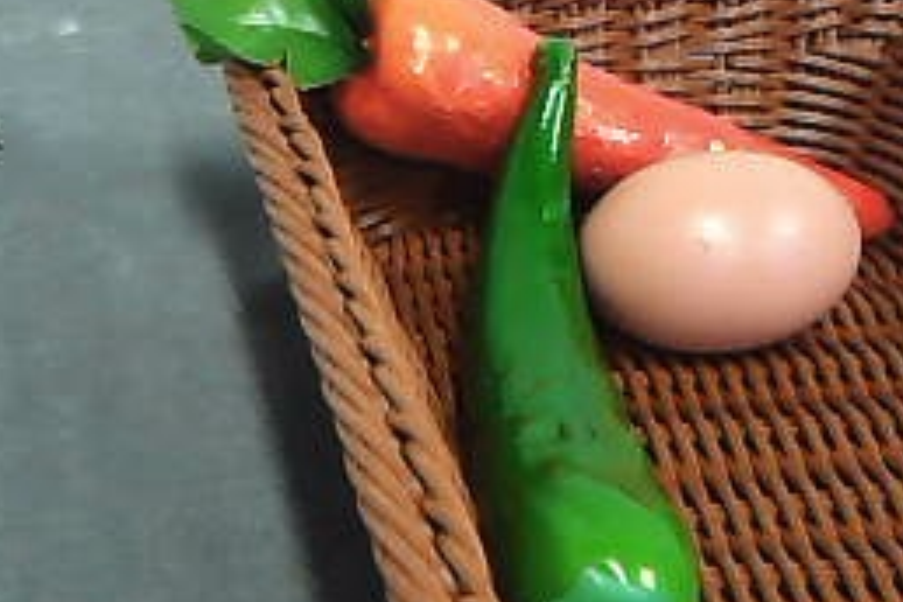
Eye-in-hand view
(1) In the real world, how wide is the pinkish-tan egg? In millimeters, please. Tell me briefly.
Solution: 58 millimeters wide.
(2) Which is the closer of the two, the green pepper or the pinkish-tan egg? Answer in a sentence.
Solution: The green pepper sits closer.
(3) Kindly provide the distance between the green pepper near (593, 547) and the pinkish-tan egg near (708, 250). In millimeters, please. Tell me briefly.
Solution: Estimated: 108 millimeters.
